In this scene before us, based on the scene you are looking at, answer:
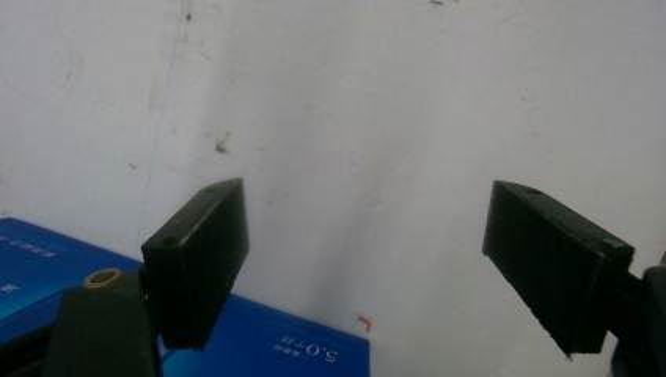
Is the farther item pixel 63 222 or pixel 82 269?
pixel 63 222

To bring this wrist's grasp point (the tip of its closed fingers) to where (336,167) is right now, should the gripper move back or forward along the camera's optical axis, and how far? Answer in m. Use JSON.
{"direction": "forward", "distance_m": 0.083}

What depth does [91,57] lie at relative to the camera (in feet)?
0.658

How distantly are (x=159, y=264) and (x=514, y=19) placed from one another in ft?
0.652

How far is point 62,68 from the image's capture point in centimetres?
20.3

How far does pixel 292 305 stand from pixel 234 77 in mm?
141

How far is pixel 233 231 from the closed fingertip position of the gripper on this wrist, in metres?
0.042

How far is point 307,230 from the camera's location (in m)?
0.204

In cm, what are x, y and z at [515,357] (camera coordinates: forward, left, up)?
(20.4, -11.0, -10.1)

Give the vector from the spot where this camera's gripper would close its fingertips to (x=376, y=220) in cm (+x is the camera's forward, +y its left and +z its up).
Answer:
(8.6, -1.5, -1.1)

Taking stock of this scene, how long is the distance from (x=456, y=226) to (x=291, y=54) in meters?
0.135

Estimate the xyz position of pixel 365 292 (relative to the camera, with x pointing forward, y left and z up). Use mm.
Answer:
(206, -19, -63)

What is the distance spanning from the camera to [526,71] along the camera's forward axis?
0.591ft

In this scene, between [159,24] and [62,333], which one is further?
[159,24]

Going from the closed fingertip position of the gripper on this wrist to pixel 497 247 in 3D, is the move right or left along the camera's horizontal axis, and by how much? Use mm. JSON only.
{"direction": "right", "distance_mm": 39}

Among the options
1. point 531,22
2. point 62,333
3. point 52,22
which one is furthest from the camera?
point 52,22

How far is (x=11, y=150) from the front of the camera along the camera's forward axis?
0.700ft

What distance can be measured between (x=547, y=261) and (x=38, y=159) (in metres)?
0.273

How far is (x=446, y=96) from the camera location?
0.186m

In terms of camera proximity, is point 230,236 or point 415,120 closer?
point 230,236

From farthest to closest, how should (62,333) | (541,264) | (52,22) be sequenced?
(52,22)
(541,264)
(62,333)

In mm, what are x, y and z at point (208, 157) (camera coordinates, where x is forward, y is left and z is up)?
(203, 75, 19)

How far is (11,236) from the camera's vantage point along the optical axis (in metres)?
0.197

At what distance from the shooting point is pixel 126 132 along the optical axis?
205 millimetres

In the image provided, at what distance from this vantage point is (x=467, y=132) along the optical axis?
0.187 metres

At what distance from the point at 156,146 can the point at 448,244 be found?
18.3 cm

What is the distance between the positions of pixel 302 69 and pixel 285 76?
0.010 meters
